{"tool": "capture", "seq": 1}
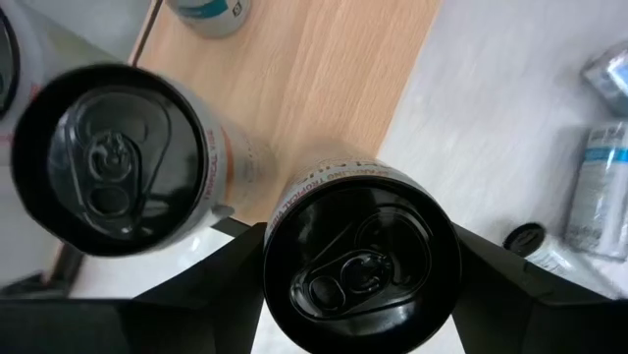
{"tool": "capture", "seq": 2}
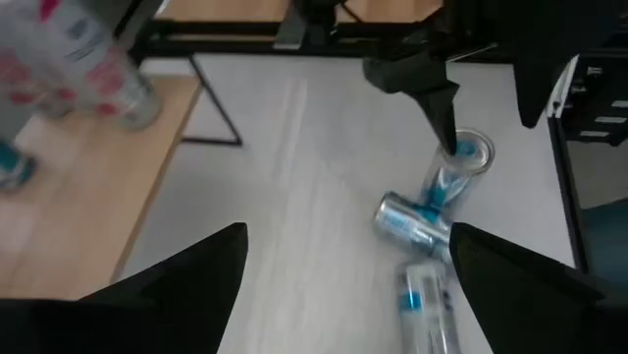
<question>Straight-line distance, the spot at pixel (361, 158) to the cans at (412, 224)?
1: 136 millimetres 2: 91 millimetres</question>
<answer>1</answer>
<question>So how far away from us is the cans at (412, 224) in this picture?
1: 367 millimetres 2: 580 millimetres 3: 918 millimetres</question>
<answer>1</answer>
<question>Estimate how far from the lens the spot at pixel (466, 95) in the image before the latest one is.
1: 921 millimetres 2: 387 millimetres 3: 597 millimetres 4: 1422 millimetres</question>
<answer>2</answer>
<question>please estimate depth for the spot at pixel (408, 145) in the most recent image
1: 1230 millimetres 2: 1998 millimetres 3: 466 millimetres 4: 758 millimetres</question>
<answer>3</answer>
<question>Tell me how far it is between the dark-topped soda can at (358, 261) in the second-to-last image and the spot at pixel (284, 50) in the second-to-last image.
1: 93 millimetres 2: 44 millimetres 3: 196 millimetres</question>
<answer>3</answer>
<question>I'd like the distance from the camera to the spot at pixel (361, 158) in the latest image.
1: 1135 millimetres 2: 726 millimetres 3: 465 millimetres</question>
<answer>3</answer>
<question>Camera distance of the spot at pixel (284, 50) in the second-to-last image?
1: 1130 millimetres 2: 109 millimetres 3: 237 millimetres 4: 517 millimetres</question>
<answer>3</answer>
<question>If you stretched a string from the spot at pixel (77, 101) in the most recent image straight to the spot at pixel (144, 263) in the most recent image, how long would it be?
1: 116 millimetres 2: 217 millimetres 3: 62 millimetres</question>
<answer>2</answer>
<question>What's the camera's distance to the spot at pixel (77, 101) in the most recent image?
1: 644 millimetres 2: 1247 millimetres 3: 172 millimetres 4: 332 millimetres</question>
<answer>4</answer>
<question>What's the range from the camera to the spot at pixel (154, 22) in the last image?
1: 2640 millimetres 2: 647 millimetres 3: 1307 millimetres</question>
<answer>2</answer>
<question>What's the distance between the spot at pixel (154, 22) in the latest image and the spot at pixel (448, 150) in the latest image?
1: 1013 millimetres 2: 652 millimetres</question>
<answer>2</answer>
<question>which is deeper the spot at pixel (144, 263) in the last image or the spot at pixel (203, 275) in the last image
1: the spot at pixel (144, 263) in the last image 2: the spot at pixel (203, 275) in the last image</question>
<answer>1</answer>
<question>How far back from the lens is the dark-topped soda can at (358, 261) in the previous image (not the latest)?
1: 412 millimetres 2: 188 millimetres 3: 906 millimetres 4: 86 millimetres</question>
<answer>4</answer>
